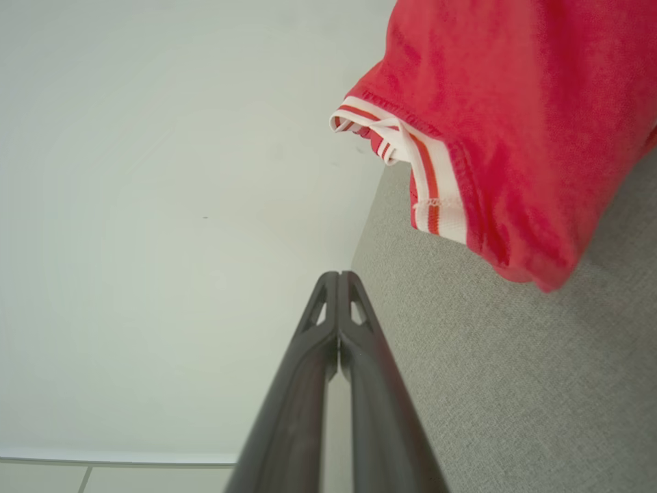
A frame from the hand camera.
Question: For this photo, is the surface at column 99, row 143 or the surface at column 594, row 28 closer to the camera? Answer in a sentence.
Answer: It's the surface at column 594, row 28.

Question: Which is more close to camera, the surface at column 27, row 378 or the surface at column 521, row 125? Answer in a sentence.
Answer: I'd say the surface at column 521, row 125.

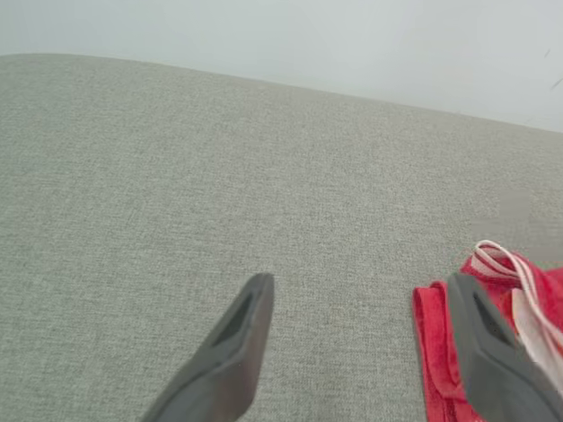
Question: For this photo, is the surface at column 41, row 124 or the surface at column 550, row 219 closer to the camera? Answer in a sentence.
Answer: It's the surface at column 550, row 219.

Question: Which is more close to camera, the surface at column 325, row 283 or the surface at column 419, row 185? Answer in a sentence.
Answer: I'd say the surface at column 325, row 283.

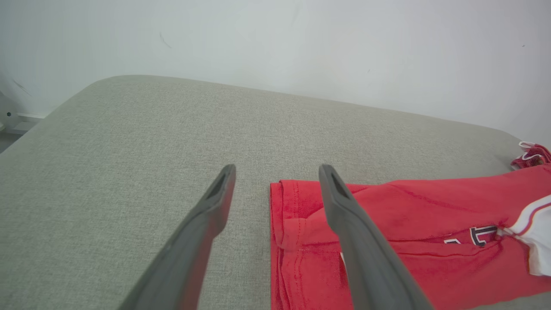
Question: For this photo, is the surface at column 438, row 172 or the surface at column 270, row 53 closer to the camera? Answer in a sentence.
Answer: It's the surface at column 438, row 172.

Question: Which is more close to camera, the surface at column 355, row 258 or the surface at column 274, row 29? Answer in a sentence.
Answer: I'd say the surface at column 355, row 258.

